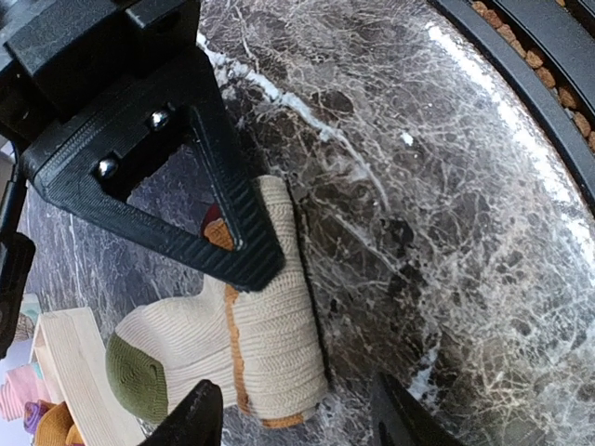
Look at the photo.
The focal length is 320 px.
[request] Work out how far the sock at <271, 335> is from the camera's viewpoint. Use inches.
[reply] About 4.1 in.
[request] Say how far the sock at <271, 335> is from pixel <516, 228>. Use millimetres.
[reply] About 89 mm.
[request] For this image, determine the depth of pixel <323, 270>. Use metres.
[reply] Depth: 0.122 m.
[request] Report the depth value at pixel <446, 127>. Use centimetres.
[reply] Looks like 9.5 cm.
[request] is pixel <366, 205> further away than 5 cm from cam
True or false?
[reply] true
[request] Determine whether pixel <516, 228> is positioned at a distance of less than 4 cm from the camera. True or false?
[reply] false
